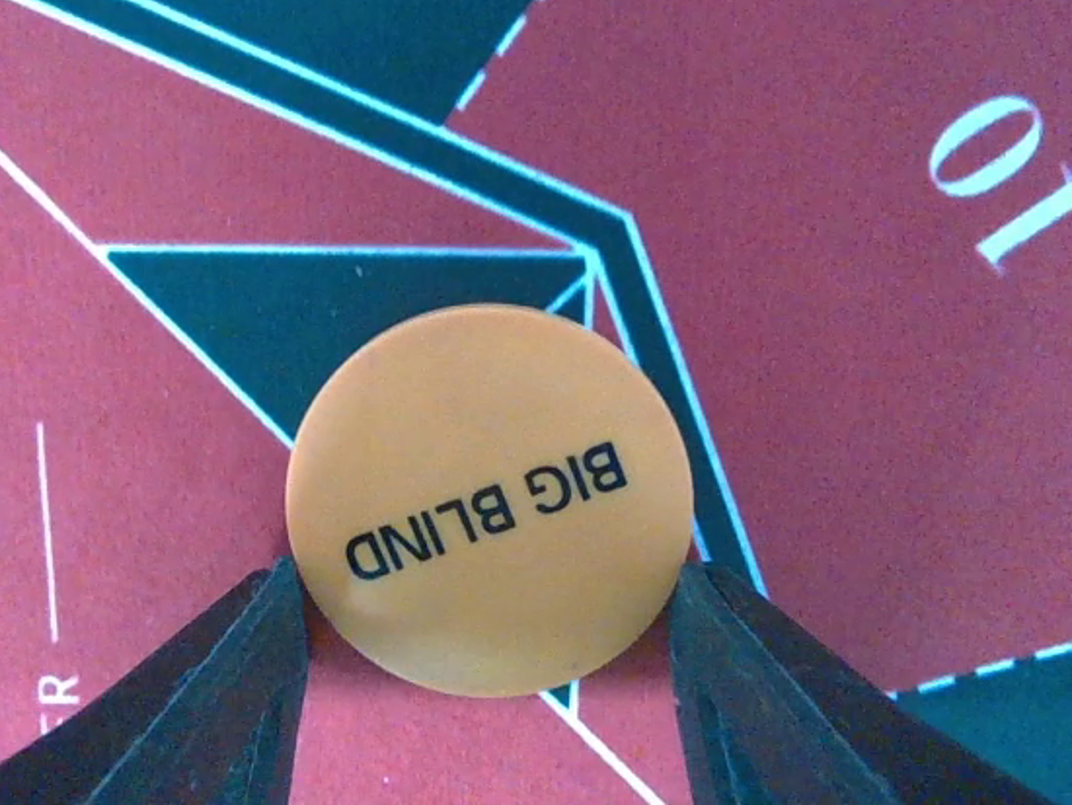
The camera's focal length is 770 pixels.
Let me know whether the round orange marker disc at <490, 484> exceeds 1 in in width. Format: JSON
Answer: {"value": true}
